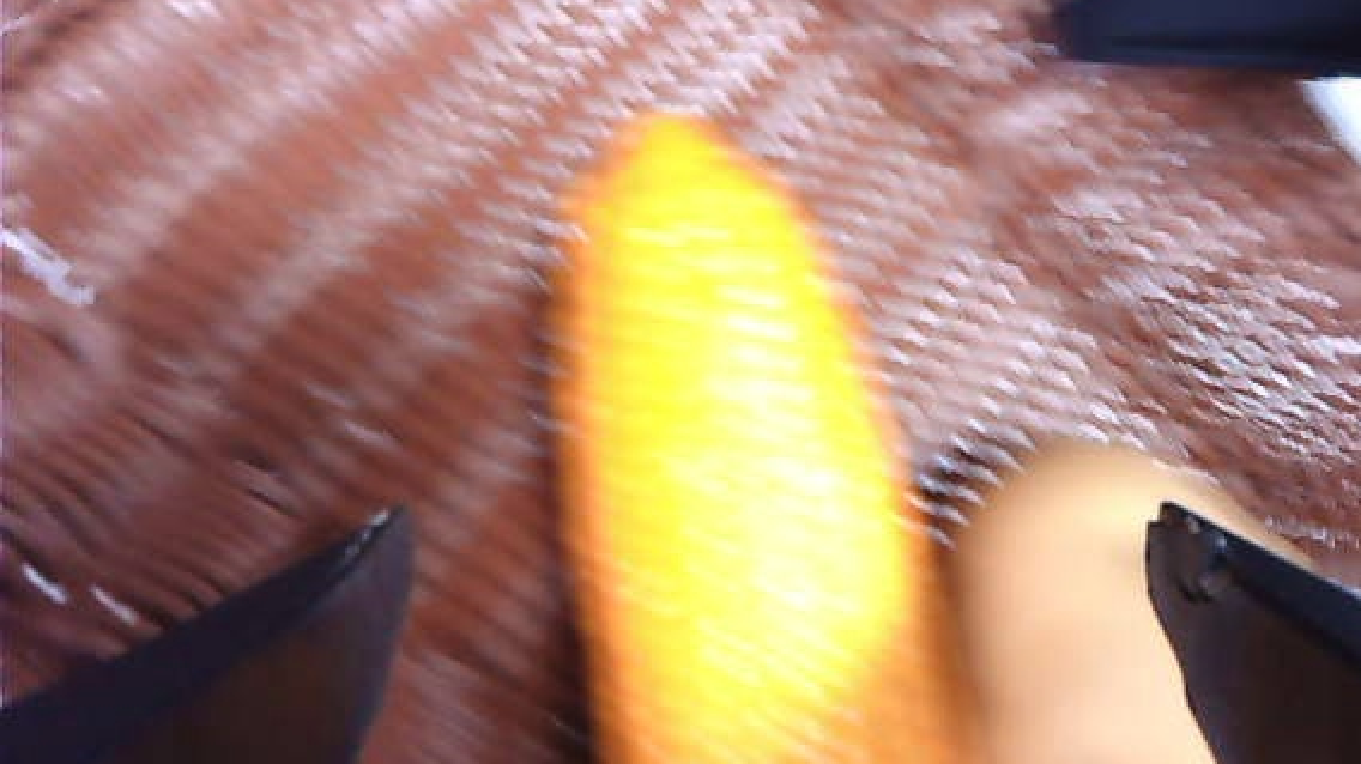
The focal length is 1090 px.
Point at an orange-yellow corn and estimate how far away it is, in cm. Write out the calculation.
Position in the image: (753, 568)
Edge pixels: (568, 540), (902, 490)
Apparent span = √((902 - 568)² + (540 - 490)²) = 338 px
True span ≈ 6.1 cm
Distance from the camera = focal length × true span / apparent span = 1090 × 6.1 / 338 = 19.7 cm
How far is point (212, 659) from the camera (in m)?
0.085
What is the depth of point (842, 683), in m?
0.176
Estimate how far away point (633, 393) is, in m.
0.192
